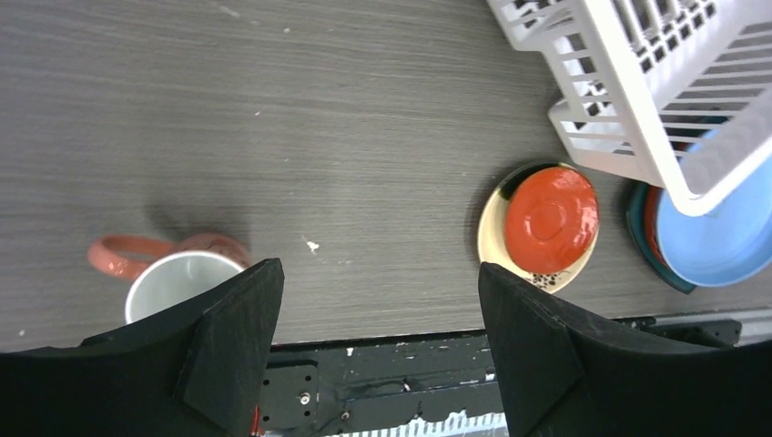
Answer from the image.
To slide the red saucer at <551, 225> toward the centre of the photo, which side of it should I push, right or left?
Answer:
Right.
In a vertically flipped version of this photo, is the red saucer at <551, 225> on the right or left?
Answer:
Right.
